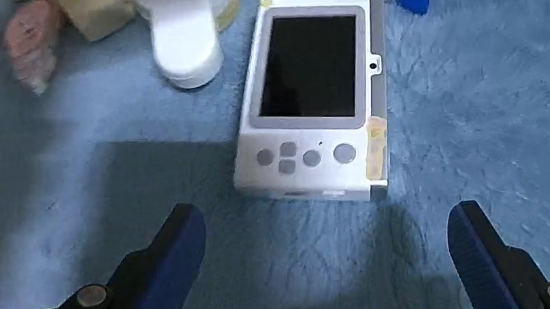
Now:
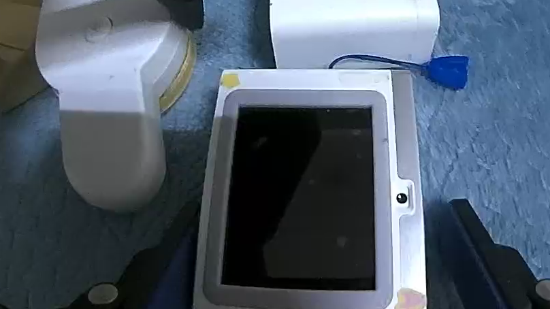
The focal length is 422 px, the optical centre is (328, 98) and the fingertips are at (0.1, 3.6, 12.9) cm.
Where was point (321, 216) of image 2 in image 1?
[322, 75]
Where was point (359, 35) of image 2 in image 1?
out of view
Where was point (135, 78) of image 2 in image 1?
[203, 1]
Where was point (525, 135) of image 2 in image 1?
[473, 43]
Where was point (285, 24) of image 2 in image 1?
out of view
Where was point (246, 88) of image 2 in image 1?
[277, 6]
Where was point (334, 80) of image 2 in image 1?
[333, 0]
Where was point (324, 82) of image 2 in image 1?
[326, 1]
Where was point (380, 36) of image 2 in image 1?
out of view
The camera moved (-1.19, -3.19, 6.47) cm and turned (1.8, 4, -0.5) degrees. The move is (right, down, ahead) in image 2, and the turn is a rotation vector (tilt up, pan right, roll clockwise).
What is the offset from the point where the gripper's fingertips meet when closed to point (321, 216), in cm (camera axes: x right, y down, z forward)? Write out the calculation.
In image 1: (322, 75)
Lens distortion: small
With the camera's turn undone = (322, 75) rotated by (-1.8, -4, 0.5) degrees = (293, 88)
Shift in y = 88 - 216 = -128 px
Pixels from centre = 88 - 98 = -10 px
Depth = (focal length * move down - pixels from centre * move ahead) / shift = (422 * (-3.19) - (-10) * 6.47) / (-128) = (-1346.18 - (-64.7)) / (-128) = -1281.48 / (-128) = 10.0 cm
Right of the camera = (x - centre x) * depth / focal length = (321 - 328) * 10.0 / 422 = -0.2 cm
Down from the camera = (y - centre y) * depth / focal length = (216 - 98) * 10.0 / 422 = 2.8 cm
Offset = (right, down, depth) - fingertips = (-0.2, 2.8, 10.0) - (0.1, 3.6, 12.9) = (-0.3, -0.8, -2.9) cm
Would the fingertips close on that exact spot? maybe
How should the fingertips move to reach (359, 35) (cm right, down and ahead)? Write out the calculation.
In image 1: out of view, so can't triangulate
Depth by eye ≈ 13.0 cm
Right of the camera = (x - centre x) * depth / focal length = (359 - 328) * 13.0 / 422 = 1.0 cm
Down from the camera = (y - centre y) * depth / focal length = (35 - 98) * 13.0 / 422 = -1.9 cm
Offset = (right, down, depth) - fingertips = (1.0, -1.9, 13.0) - (0.1, 3.6, 12.9) = (0.9, -5.5, 0.1) cm
Would the fingertips close on that exact spot? no
